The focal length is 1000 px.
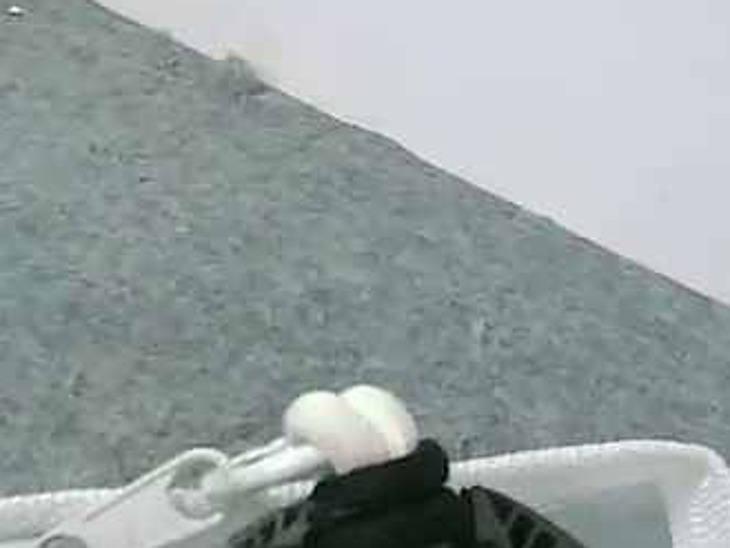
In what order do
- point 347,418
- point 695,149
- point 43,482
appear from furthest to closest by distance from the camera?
1. point 695,149
2. point 43,482
3. point 347,418

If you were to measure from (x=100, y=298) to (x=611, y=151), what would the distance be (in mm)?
267

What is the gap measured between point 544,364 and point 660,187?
0.124 metres

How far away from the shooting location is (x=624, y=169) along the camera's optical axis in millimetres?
525

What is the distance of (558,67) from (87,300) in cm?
26.2

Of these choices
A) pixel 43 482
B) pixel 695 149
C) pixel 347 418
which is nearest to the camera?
pixel 347 418

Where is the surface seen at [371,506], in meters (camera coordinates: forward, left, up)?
(0.118, -0.001, -0.028)

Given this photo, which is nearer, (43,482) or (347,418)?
(347,418)

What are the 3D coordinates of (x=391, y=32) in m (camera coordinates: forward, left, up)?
(0.575, -0.016, 0.137)

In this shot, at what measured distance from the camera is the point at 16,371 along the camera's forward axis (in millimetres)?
429

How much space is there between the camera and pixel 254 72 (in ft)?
2.133

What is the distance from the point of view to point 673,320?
0.506 m

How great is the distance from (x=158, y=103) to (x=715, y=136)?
0.327 m

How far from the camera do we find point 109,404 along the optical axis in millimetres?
419

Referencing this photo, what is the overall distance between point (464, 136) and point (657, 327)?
0.526ft

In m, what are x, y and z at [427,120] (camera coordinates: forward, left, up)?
(0.588, -0.036, 0.089)

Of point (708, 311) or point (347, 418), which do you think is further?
point (708, 311)

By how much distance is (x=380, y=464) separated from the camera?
0.398 ft

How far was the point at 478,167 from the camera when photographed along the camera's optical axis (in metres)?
0.580

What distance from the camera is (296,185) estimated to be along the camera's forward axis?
567mm

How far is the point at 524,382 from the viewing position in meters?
0.456

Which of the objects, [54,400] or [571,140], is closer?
[54,400]

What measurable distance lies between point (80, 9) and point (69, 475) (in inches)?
16.39
